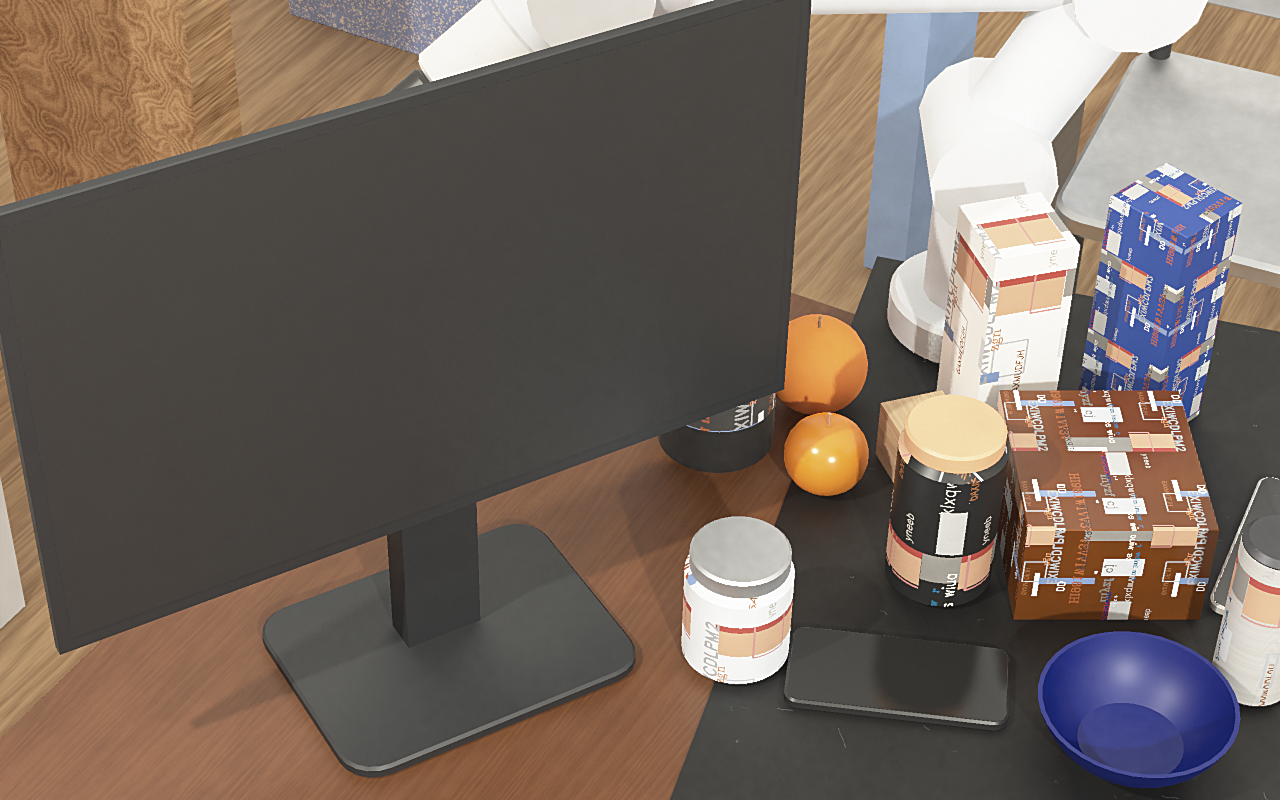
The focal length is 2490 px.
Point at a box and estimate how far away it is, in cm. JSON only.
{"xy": [1103, 507], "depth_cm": 170.5}
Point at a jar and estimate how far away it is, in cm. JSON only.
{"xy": [946, 500], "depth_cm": 168.0}
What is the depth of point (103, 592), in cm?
151.1
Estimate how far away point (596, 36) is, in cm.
146.8
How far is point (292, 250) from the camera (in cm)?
143.5
